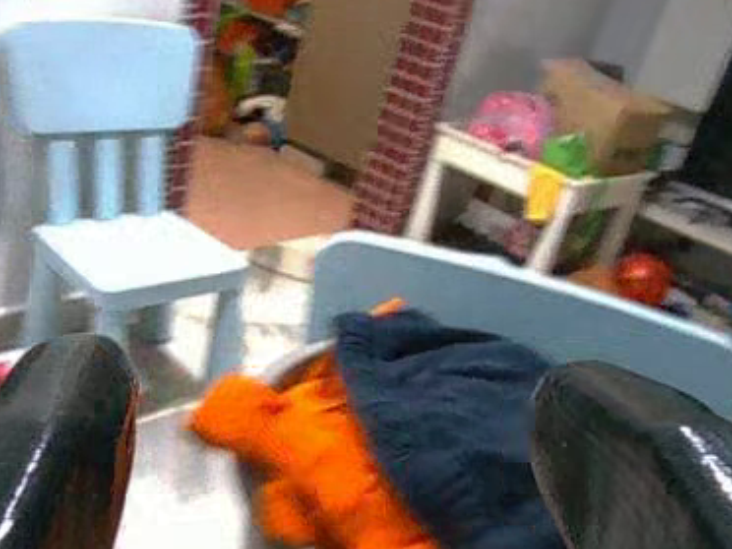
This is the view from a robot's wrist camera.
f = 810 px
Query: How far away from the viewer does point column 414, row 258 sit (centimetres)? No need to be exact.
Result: 69 cm.
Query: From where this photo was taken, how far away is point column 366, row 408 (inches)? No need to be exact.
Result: 19 in.
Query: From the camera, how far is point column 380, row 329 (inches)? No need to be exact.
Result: 24 in.
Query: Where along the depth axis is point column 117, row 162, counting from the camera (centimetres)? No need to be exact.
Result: 145 cm.
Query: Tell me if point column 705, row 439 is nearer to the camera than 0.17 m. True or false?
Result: True.
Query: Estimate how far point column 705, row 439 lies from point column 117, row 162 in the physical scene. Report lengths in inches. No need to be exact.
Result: 58 in.
